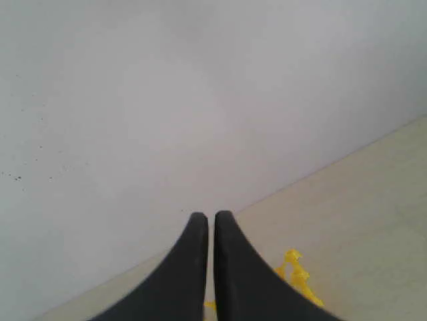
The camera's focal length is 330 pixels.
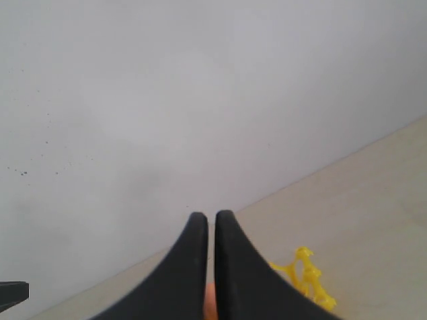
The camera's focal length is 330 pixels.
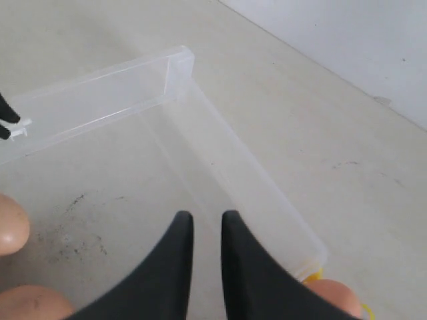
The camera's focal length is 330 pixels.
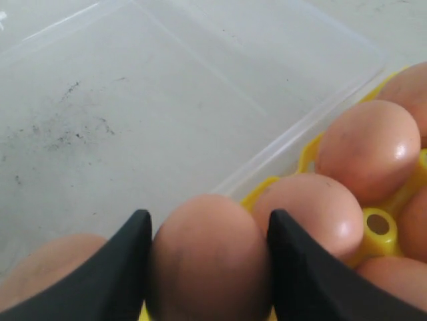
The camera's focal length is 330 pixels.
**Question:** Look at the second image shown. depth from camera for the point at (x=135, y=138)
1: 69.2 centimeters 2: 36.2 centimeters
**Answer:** 1

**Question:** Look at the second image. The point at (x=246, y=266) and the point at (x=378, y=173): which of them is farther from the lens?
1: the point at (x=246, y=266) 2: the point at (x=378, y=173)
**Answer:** 2

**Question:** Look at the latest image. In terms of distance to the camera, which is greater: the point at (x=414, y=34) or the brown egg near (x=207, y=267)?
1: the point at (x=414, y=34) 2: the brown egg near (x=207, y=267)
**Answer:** 1

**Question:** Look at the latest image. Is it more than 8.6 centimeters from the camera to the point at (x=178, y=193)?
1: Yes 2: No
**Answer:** 1

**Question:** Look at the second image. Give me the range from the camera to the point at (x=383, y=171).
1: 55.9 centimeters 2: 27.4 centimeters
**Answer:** 1

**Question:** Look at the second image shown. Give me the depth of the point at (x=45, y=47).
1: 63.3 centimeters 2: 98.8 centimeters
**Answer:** 1

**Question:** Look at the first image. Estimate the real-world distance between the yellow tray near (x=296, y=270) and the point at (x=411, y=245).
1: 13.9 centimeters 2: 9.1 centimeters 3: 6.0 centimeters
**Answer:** 1

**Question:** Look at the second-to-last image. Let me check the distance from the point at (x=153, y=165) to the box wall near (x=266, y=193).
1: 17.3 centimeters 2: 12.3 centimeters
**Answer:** 2

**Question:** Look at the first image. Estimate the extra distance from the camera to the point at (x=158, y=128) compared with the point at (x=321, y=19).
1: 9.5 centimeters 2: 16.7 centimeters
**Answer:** 1

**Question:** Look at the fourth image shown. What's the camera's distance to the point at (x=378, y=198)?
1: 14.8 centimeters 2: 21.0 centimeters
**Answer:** 1

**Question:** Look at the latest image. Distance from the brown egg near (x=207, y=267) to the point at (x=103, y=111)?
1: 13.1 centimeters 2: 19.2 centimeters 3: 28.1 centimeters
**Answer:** 2

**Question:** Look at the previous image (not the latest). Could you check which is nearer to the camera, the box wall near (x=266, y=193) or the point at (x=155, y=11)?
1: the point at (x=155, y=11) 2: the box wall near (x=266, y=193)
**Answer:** 2

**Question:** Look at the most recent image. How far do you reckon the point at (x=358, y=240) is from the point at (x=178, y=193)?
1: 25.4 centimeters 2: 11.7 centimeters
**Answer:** 2

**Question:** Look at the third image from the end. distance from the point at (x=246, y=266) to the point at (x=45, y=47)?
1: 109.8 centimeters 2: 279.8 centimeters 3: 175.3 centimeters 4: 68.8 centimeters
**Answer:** 4

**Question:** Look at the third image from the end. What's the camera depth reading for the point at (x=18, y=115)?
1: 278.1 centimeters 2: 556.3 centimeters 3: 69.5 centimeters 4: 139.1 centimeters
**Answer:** 3

